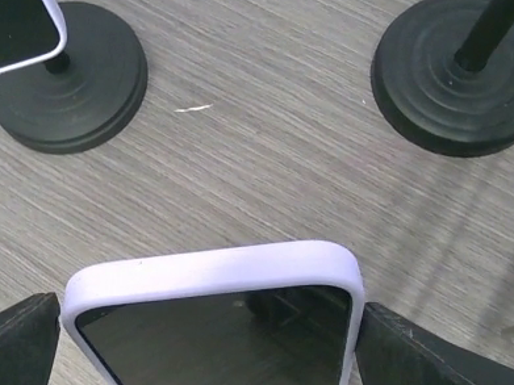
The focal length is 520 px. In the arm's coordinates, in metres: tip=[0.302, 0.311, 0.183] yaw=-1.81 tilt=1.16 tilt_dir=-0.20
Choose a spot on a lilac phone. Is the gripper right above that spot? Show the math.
Lilac phone: at (210, 352)
Where the gripper would land: (202, 315)
Error right in the image ≈ 0.004 m
Error up in the image ≈ -0.010 m
Image right, in the arm's axes = (cos(yaw), sin(yaw)) = (cos(-1.81), sin(-1.81)) = (-0.237, -0.972)
Image up, in the arm's axes = (-sin(yaw), cos(yaw)) = (0.972, -0.237)
Move = error right × image right + error up × image up = 0.004 × (-0.237, -0.972) + (-0.010) × (0.972, -0.237) = (-0.011, -0.002) m
Target = tip + move = (0.302, 0.311) + (-0.011, -0.002) = (0.291, 0.309) m
Distance to move = √((-0.011)² + (-0.002)²) = 0.011 m
Lined up (within 0.02 m)? 0.011 < 0.02, so yes
